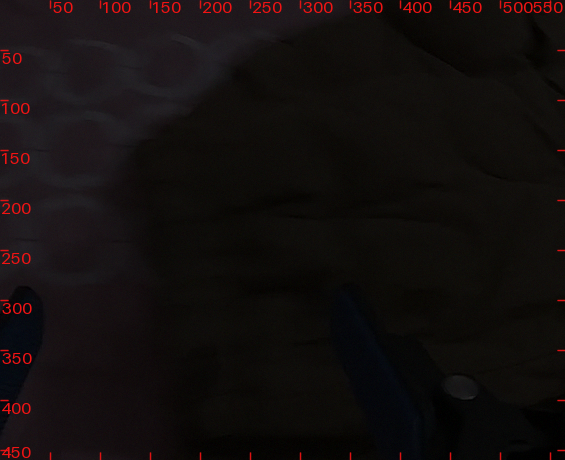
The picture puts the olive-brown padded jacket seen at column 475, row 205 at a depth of 9.8 in.
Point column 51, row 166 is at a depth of 11.7 in.
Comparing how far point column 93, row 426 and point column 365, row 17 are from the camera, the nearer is point column 93, row 426.
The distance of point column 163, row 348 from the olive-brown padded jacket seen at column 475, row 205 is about 7.5 in.
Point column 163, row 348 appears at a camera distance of 10.1 in.
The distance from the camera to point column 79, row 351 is 9.9 in.
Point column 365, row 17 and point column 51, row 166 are 10.1 in apart.
